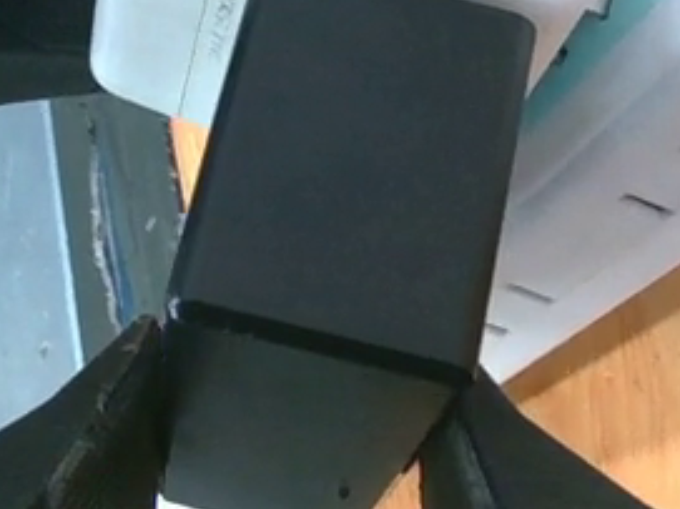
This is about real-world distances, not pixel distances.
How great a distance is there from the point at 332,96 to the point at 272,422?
0.035m

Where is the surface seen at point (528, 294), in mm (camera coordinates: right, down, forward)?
(32, 7, 186)

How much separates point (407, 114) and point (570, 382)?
0.146 m

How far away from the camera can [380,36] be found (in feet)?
0.369

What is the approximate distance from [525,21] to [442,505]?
5.4 centimetres

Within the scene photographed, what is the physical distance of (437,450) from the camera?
11.0 centimetres

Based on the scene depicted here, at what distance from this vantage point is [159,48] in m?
0.141

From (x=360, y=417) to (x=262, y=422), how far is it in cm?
1.1

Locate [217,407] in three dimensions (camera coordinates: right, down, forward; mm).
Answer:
(-13, 16, 114)

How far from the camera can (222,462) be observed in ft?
0.414

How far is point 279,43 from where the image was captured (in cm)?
11.1

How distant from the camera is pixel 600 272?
0.177 m

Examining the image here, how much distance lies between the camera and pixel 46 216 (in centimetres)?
55.8

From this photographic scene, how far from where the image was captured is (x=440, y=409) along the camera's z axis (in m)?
0.106

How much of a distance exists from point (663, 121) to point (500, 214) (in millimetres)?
44

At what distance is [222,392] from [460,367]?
0.025m

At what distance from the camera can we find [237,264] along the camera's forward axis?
10.2 cm

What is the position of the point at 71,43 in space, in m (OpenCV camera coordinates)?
(-0.040, -0.032, 0.160)
